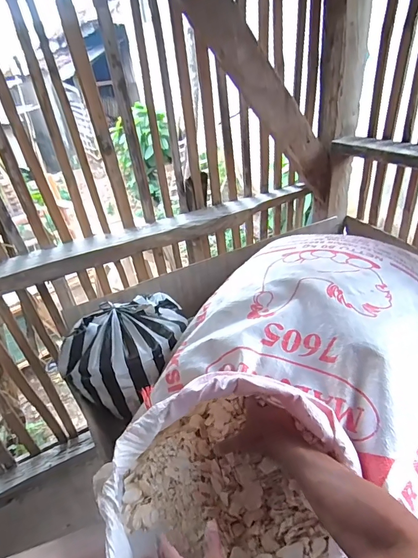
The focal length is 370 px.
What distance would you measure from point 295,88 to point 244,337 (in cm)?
76.8

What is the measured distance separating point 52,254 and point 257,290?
0.508 meters

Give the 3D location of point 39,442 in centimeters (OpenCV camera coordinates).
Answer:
(-77.5, 75.2, 166.8)

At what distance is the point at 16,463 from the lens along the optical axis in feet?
3.723

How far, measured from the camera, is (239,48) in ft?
2.936

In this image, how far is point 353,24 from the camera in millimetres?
934

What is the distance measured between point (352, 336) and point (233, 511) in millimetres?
340

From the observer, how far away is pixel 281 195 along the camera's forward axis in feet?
3.811

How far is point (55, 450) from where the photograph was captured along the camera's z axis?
46.17 inches

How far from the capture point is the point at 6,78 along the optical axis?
2.542 feet

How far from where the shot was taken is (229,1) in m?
0.861

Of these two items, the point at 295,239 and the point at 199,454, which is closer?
the point at 199,454

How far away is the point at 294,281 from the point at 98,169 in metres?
0.548

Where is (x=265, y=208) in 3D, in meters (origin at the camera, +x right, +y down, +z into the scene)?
(0.182, -0.215, 1.176)

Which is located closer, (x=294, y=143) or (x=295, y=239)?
(x=295, y=239)

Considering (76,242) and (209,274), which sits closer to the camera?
(76,242)

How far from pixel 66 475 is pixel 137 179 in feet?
3.052

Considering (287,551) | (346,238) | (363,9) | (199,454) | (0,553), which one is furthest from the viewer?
(0,553)

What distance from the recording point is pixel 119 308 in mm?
778

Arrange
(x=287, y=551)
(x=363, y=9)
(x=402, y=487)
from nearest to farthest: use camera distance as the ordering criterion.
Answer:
(x=402, y=487) → (x=287, y=551) → (x=363, y=9)

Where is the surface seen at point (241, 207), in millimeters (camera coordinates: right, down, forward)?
(96, -201, 1079)

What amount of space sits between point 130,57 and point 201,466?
0.846 meters

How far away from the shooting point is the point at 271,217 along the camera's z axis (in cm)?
124.1
